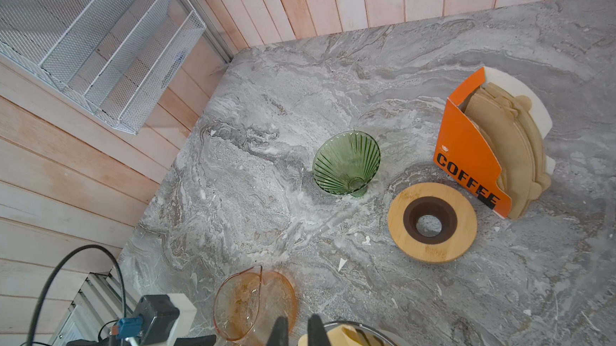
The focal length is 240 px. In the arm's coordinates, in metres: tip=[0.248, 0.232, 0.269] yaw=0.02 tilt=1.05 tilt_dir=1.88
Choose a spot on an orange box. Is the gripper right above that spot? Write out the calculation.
Orange box: at (463, 154)
Going straight down, the gripper lands at: (294, 328)
Offset right in the picture ≈ 0.129 m
Offset up in the picture ≈ 0.173 m
Picture right, in the arm's axes = (cos(yaw), sin(yaw)) = (cos(0.02), sin(0.02)) = (1.000, 0.020)
Picture up, in the arm's axes = (-sin(yaw), cos(yaw)) = (-0.020, 1.000)
Move = offset right * picture right + offset up * picture up = 0.129 * (1.000, 0.020) + 0.173 * (-0.020, 1.000) = (0.126, 0.176) m
Target = tip + move = (0.248, 0.232) + (0.126, 0.176) = (0.374, 0.408) m
Distance to move = sqrt(0.126^2 + 0.176^2) = 0.216 m
Lined up (within 0.02 m)? 0.216 >= 0.02, so no
